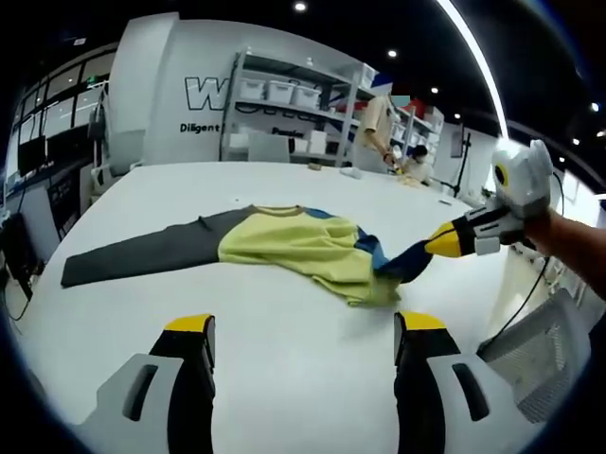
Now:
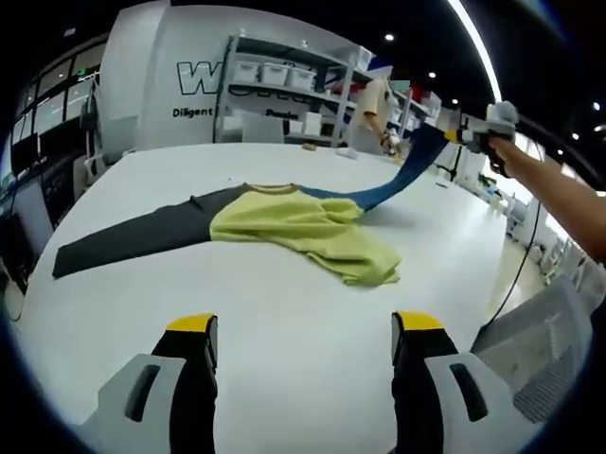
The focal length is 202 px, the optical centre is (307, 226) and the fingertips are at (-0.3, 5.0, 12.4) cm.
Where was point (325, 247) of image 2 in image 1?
[329, 271]
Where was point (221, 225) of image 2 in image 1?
[229, 247]
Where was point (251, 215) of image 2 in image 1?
[258, 238]
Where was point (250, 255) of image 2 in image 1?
[256, 277]
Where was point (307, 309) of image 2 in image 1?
[311, 330]
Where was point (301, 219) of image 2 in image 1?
[306, 243]
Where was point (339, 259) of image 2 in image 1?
[343, 282]
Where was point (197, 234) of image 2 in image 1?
[205, 254]
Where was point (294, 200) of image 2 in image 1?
[299, 223]
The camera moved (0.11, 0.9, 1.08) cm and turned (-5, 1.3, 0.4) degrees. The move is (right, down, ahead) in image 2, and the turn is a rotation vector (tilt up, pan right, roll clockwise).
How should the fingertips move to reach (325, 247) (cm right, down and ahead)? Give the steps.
Match in image 1: (329, 271)
Lens distortion: small
Corrected for the turn = (329, 271) rotated by (5, -1.3, -0.4) degrees = (324, 253)
Parallax in y = 253 - 247 = 6 px, too small to triangulate
Depth ≈ 28.4 cm
Right of the camera = (x - centre x) · depth / focal length = (325 - 307) · 28.4 / 202 = 2.5 cm
Down from the camera = (y - centre y) · depth / focal length = (247 - 226) · 28.4 / 202 = 3.0 cm
From the fingertips = (right, down, depth) - fingertips = (2.5, 3.0, 28.4) - (-0.3, 5.0, 12.4) = (2.8, -2.0, 16.0) cm
If I closed now, would that point be between the fingertips? no
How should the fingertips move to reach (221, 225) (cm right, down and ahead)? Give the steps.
Match in image 1: (229, 247)
Lens distortion: small
Corrected for the turn = (229, 247) rotated by (5, -1.3, -0.4) degrees = (224, 230)
Parallax in y = 230 - 225 = 5 px, too small to triangulate
Depth ≈ 28.8 cm
Right of the camera ≈ -13.2 cm
Down from the camera ≈ -0.2 cm
From the fingertips = (right, down, depth) - fingertips = (-13.2, -0.2, 28.8) - (-0.3, 5.0, 12.4) = (-12.9, -5.2, 16.4) cm
If I closed now, would that point be between the fingertips? no
